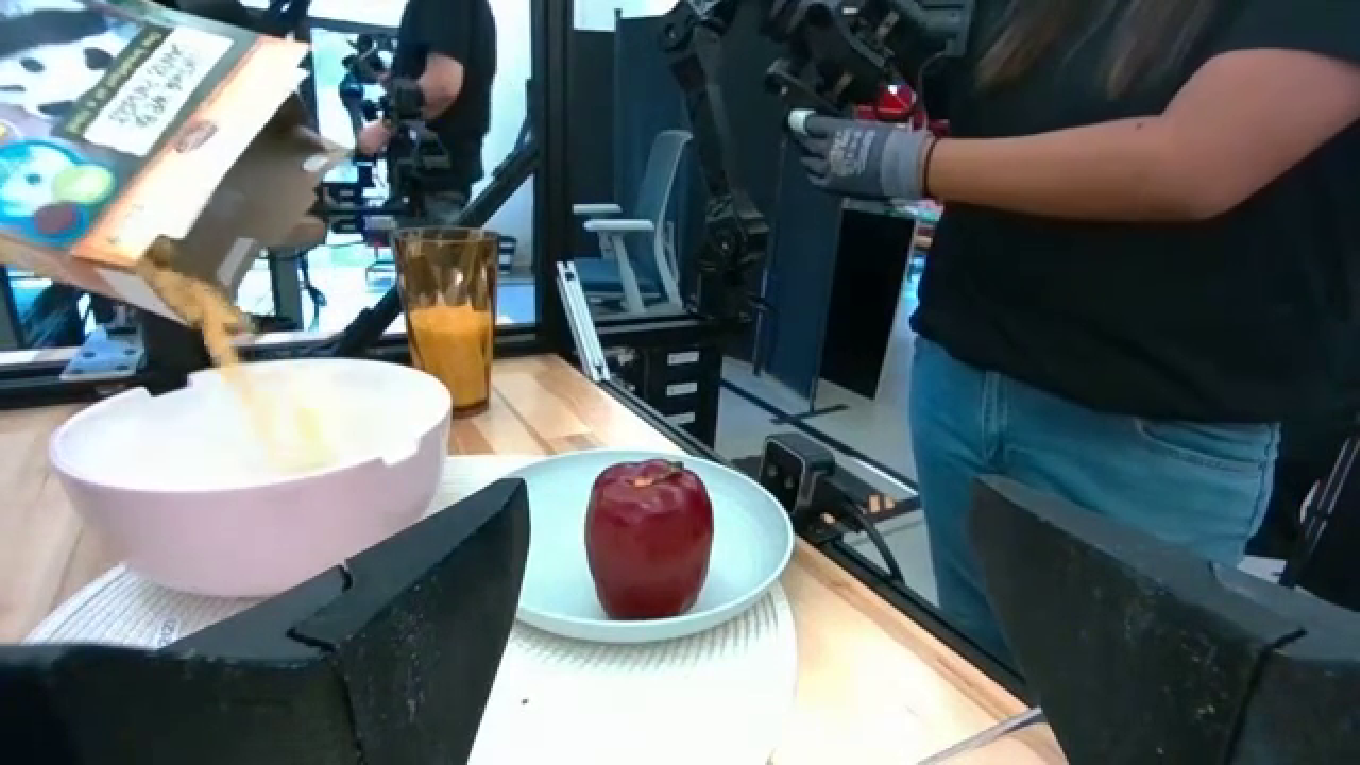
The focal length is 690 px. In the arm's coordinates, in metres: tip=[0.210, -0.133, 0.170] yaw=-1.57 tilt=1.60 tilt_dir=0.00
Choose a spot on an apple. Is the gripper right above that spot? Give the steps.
Apple: pixel (649, 534)
Spot straight below the gripper: below the picture
Error right in the picture ≈ -0.020 m
Error up in the picture ≈ 0.190 m
Picture right, in the arm's axes = (cos(yaw), sin(yaw)) = (cos(-1.57), sin(-1.57)) = (0.001, -1.000)
Picture up, in the arm's axes = (-sin(yaw), cos(yaw)) = (1.000, 0.001)
Move = error right · picture right + error up · picture up = -0.020 · (0.001, -1.000) + 0.190 · (1.000, 0.001) = (0.190, 0.020) m
New position = tip + move = (0.210, -0.133) + (0.190, 0.020) = (0.400, -0.113) m
Length of the move = √(0.190² + 0.020²) = 0.191 m
Lined up (within 0.02 m)? 0.191 ≥ 0.02, so no
